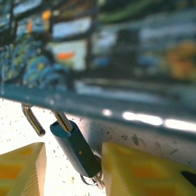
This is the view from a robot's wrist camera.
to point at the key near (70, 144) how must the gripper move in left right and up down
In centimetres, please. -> 0.2 centimeters left and 0.8 centimeters up, roughly.
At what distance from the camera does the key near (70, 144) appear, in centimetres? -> That's 8.6 centimeters.
